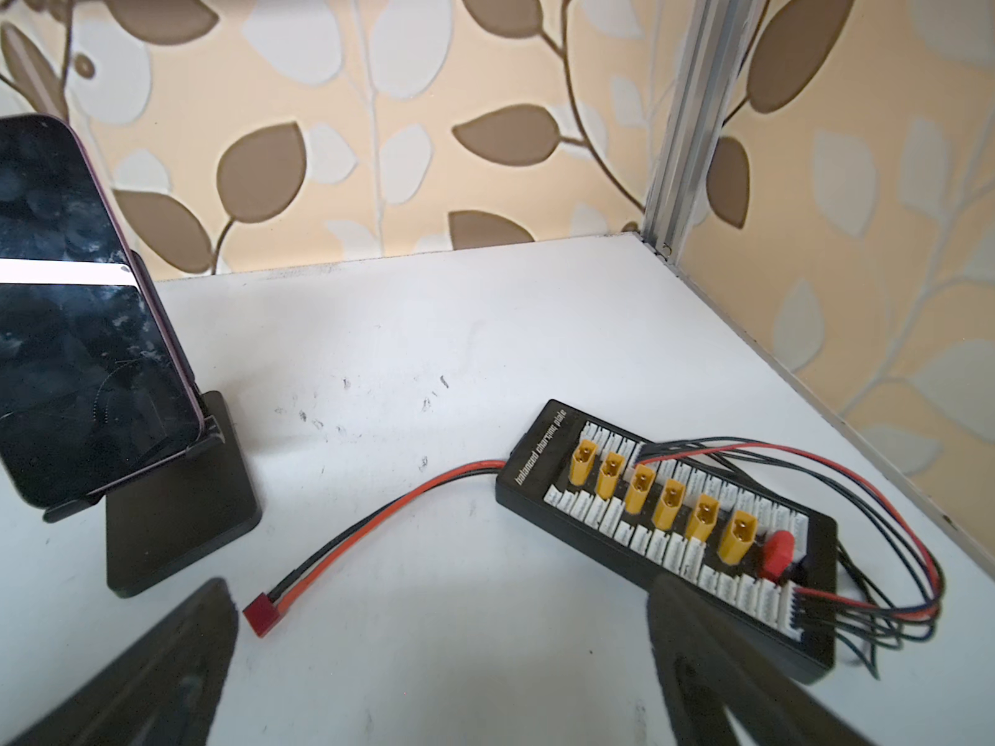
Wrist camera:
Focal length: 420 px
### Which is positioned closer to the gripper's fingertips, the black charging board near 671,523 or the black stand near 180,517?
black charging board

### Consider the black charging board near 671,523. Is the phone near 24,309 to its right or its left in the image?
left

### Would a 0.2 m advance along the gripper axis leave the fingertips short of the level of the phone near 24,309?
No.

### Given the phone near 24,309, is the black stand near 180,517 down or up from it in the picture?
down

